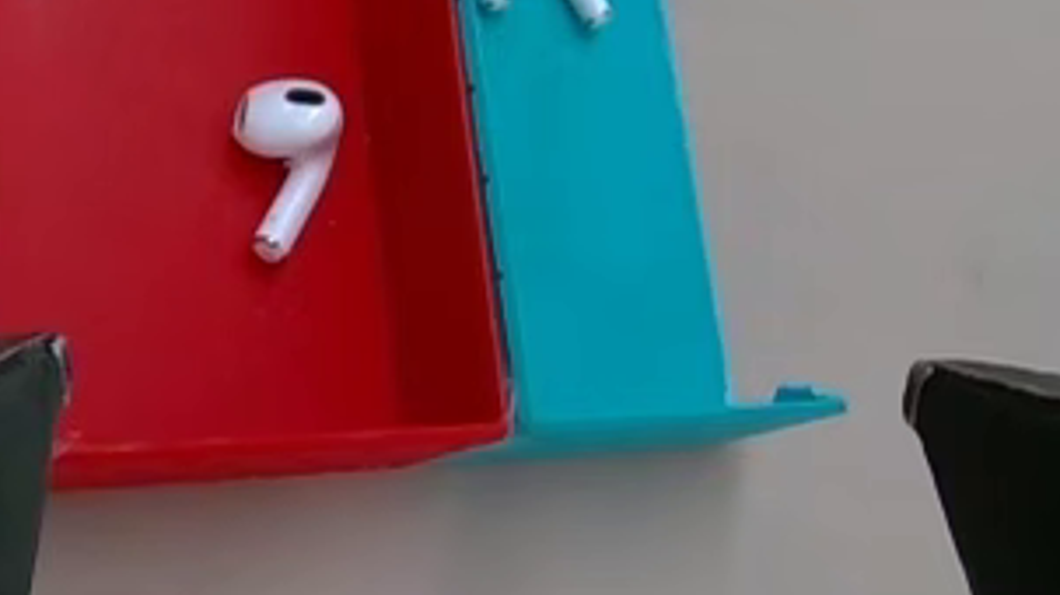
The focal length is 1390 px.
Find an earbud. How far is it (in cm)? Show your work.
Location: (288, 117)
Edges: (288, 78), (288, 253)
Size in the image = 253 − 78 = 175 px
Physical size ≈ 2.9 cm
Distance = focal length × physical size ÷ size in the image = 1390 × 2.9 ÷ 175 = 23.0 cm
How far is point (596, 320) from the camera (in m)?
0.26
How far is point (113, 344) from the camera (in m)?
0.21
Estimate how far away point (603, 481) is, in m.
0.25
